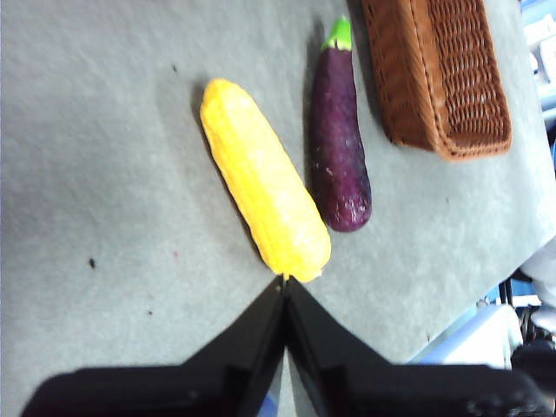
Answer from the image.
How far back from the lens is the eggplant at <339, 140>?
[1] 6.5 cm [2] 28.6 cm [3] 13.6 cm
2

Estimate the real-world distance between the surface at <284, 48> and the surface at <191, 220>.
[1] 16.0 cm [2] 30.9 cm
1

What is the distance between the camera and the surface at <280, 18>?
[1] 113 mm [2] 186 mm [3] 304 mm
3

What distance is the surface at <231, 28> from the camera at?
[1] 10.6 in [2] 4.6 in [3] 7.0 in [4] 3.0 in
1

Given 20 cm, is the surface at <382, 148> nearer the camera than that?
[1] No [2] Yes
1

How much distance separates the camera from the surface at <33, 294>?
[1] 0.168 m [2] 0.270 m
1

